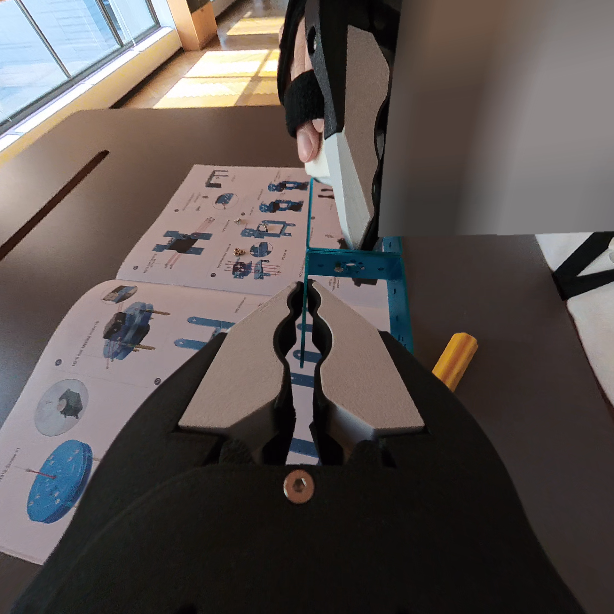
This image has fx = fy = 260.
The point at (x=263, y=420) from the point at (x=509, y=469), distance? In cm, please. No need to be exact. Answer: 18 centimetres
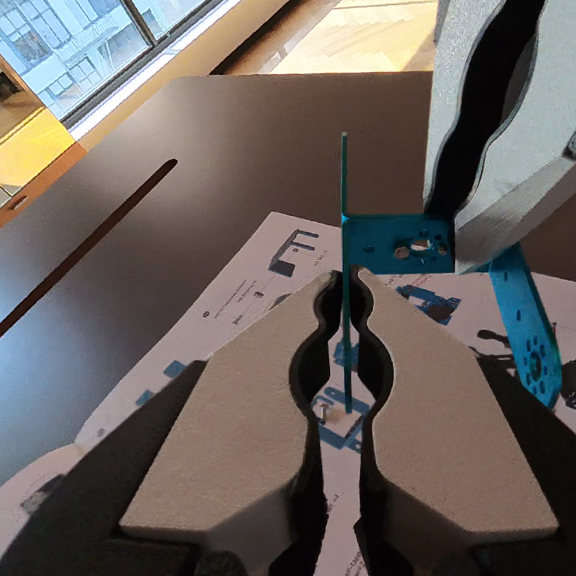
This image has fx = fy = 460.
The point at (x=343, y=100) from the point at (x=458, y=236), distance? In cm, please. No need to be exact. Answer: 34 centimetres
